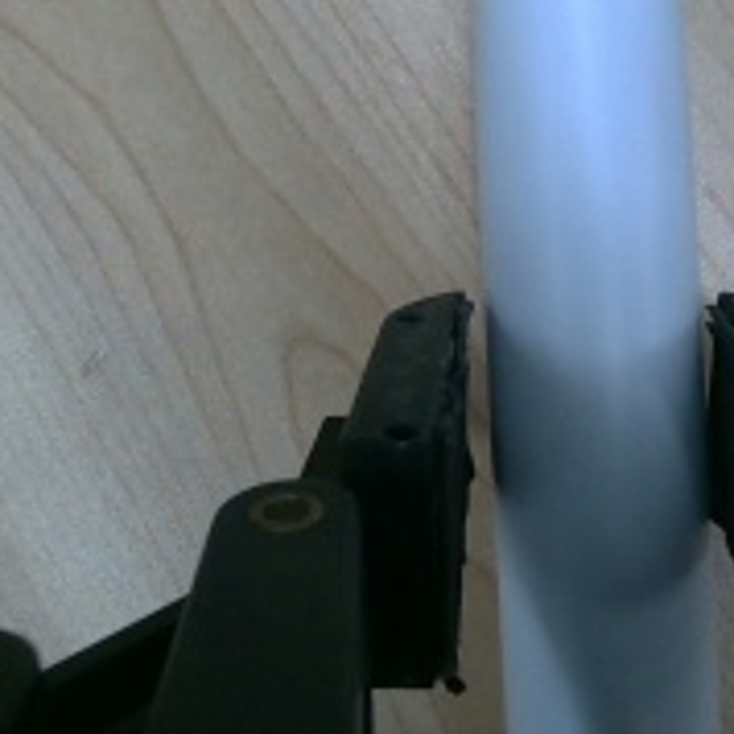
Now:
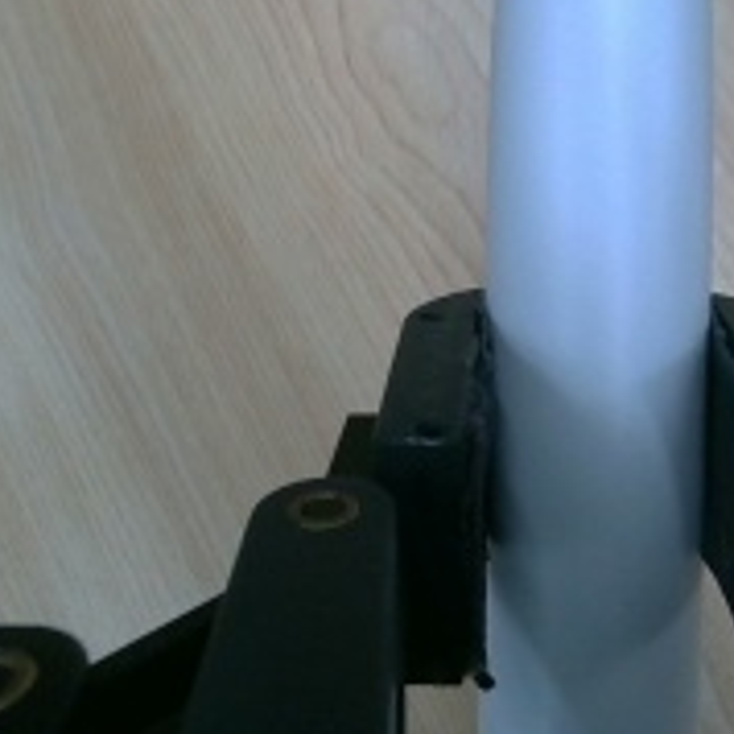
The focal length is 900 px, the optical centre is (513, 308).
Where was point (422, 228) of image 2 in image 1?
[45, 156]
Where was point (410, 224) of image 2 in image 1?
[26, 150]
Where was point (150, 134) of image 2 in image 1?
out of view
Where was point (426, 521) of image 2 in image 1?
on the gripper
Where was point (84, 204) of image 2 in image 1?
out of view
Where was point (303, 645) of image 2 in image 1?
on the gripper
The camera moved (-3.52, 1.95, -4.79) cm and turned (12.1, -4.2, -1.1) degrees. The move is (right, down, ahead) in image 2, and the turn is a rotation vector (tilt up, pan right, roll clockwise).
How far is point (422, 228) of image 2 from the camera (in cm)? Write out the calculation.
Match in image 1: (45, 156)
Lens distortion: small
With the camera's turn undone = (45, 156) rotated by (-12.1, 4.2, 1.1) degrees = (133, 342)
Shift in x = 133 - 422 = -289 px
Pixels from centre = 133 - 513 = -380 px
Depth = (focal length * move right - pixels from centre * move ahead) / shift = (900 * (-3.52) - (-380) * (-4.79)) / (-289) = (-3168 - 1820.2) / (-289) = -4988.2 / (-289) = 17.3 cm
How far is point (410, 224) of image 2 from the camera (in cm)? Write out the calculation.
Match in image 1: (26, 150)
Lens distortion: small
With the camera's turn undone = (26, 150) rotated by (-12.1, 4.2, 1.1) degrees = (116, 336)
Shift in x = 116 - 410 = -294 px
Pixels from centre = 116 - 513 = -397 px
Depth = (focal length * move right - pixels from centre * move ahead) / shift = (900 * (-3.52) - (-397) * (-4.79)) / (-294) = (-3168 - 1901.63) / (-294) = -5069.63 / (-294) = 17.2 cm
